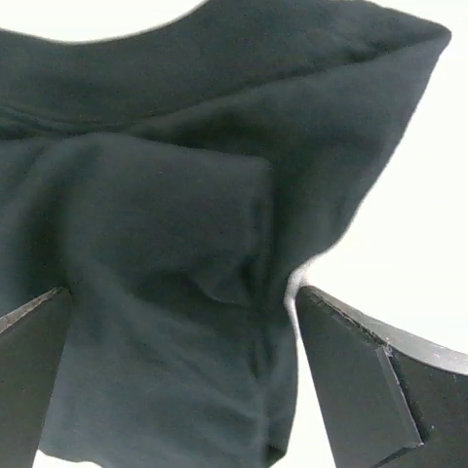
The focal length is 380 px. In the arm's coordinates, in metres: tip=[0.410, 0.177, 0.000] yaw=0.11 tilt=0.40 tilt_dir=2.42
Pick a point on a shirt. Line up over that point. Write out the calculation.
Shirt: at (164, 195)
Where the gripper would land: (179, 294)
Error right in the image ~ -0.007 m
Error up in the image ~ 0.038 m
Image right, in the arm's axes = (cos(yaw), sin(yaw)) = (cos(0.11), sin(0.11)) = (0.994, 0.110)
Image up, in the arm's axes = (-sin(yaw), cos(yaw)) = (-0.110, 0.994)
Move = error right * image right + error up * image up = -0.007 * (0.994, 0.110) + 0.038 * (-0.110, 0.994) = (-0.011, 0.037) m
Goal = tip + move = (0.410, 0.177) + (-0.011, 0.037) = (0.399, 0.214) m
Length of the move = sqrt((-0.011)**2 + 0.037**2) = 0.039 m
Lined up before the move (within 0.02 m)? 0.039 >= 0.02, so no
